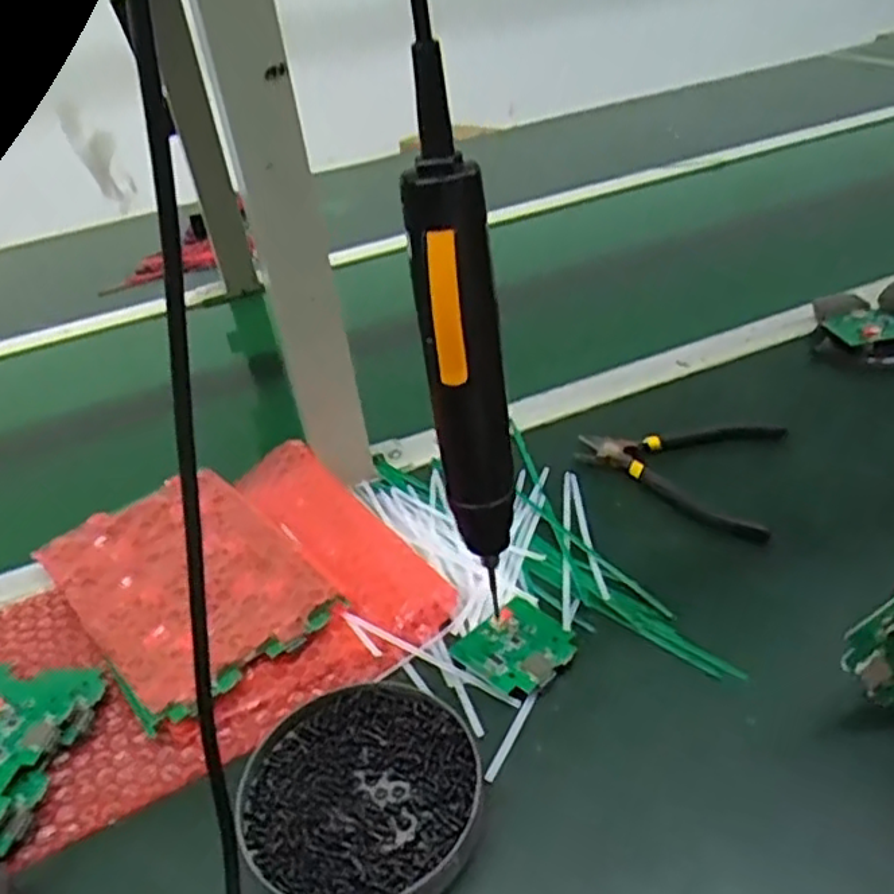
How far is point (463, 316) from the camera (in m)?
0.31
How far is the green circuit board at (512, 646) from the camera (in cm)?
44.7
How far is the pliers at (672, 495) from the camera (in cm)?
57.3
